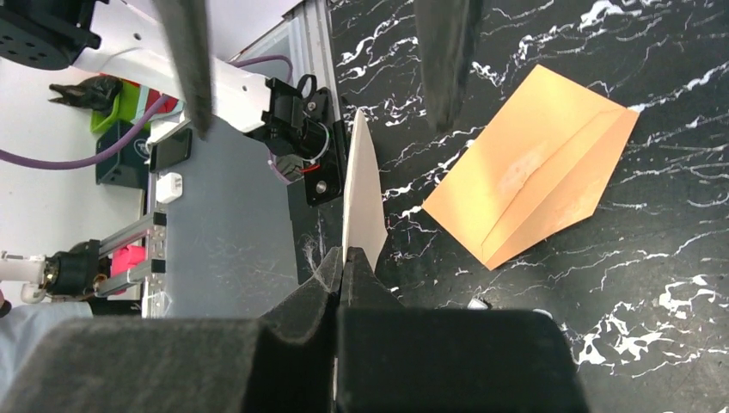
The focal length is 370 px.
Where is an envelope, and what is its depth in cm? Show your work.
Pixel: (523, 187)
Opposite edges: (471, 253), (600, 95)
Apparent size = sqrt((600 - 471)^2 + (253 - 95)^2) = 204 px
Actual size ≈ 22.0 cm
Distance from the camera = focal length * actual size / apparent size = 370 * 22.0 / 204 = 39.9 cm
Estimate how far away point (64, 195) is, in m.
2.091
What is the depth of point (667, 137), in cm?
35.9
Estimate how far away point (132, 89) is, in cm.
217.4
